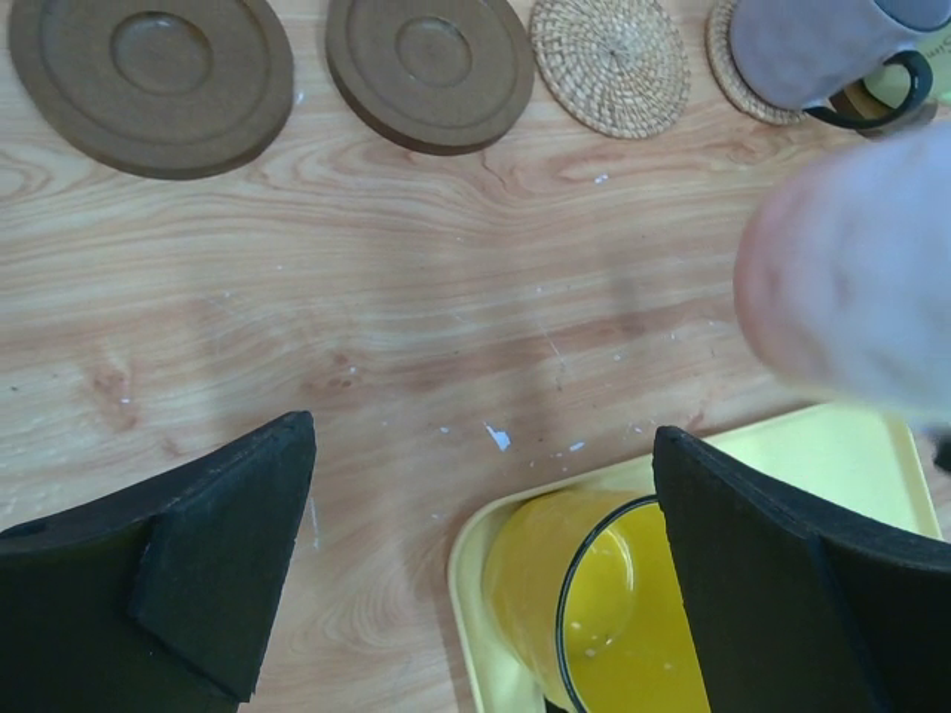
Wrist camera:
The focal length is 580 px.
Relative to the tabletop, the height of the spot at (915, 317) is 17.1 centimeters.
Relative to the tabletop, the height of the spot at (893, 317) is 16.6 centimeters.
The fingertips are 12.5 centimeters off the tabletop.
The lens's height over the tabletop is 26.7 centimeters.
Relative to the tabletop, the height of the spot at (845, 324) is 15.3 centimeters.
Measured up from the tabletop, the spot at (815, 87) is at 3.7 centimeters.
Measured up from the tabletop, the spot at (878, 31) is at 8.5 centimeters.
